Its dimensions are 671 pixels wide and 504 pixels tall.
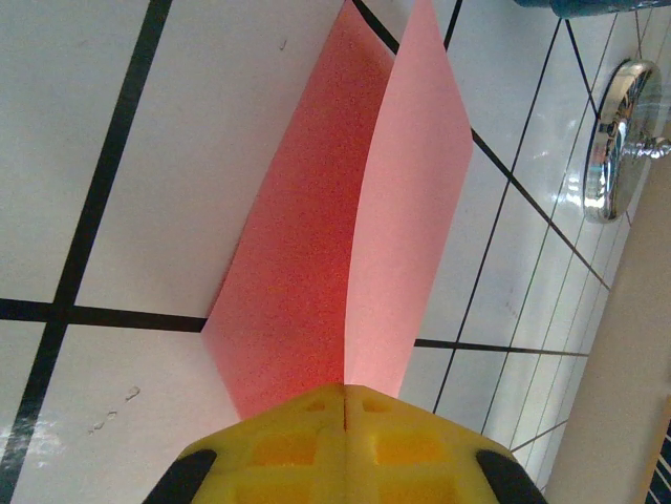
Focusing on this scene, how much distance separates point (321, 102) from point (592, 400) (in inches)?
27.85

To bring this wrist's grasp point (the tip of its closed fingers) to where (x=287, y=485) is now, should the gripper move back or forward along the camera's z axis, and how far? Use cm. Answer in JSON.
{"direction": "back", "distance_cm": 3.6}

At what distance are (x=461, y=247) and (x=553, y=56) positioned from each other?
130mm

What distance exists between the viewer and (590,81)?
30.1cm

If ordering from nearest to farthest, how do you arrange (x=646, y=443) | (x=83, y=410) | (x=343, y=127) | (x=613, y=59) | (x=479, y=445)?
(x=479, y=445) → (x=83, y=410) → (x=343, y=127) → (x=613, y=59) → (x=646, y=443)

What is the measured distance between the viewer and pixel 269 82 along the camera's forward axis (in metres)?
0.11

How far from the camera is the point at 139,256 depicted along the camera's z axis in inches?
3.63

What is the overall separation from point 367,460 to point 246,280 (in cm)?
6.5

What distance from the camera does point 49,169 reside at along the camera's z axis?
76mm

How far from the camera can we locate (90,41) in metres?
0.08

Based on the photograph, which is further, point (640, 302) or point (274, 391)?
point (640, 302)

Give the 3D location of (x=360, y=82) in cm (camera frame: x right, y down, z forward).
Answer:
(0.8, -5.3, 12.9)

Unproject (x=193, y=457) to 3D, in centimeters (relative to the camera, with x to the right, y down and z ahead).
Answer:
(-2.1, 3.0, 6.2)

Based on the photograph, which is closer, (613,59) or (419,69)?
(419,69)

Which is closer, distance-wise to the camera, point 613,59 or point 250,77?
point 250,77

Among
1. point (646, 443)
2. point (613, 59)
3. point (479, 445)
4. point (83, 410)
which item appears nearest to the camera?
point (479, 445)

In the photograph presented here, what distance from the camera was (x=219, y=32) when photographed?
9.3cm

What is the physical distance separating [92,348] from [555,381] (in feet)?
1.64

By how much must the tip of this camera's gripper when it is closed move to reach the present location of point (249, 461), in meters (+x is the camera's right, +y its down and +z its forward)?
(-0.014, -0.003, -0.032)

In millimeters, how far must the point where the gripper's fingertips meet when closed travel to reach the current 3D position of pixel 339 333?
55

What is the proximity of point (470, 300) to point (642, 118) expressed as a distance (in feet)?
0.87

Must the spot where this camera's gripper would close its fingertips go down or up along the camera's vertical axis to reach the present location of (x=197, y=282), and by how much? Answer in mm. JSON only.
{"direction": "up", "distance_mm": 27}

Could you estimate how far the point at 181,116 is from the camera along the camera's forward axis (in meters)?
0.09

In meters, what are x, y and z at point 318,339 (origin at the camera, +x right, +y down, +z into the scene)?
(-0.005, 0.029, 0.141)

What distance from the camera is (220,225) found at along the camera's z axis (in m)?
0.10

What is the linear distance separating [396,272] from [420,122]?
0.06m

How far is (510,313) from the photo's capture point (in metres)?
0.29
